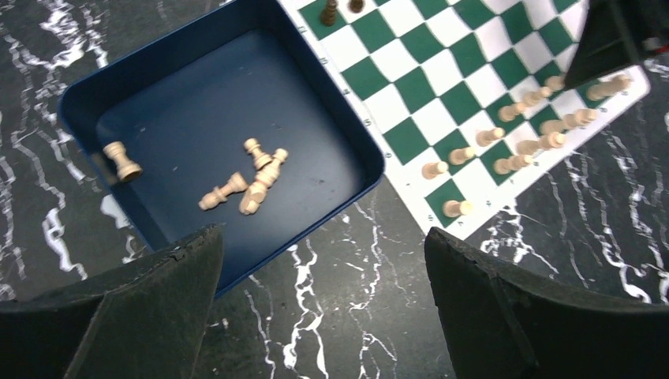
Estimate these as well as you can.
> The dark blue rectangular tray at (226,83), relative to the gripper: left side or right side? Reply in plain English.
Going by the photo, left.
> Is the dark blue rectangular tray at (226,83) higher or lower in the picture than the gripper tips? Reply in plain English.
The dark blue rectangular tray at (226,83) is higher in the picture.
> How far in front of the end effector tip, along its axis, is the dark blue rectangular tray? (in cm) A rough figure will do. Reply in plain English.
19 cm more.
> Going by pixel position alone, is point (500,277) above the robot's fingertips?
No.
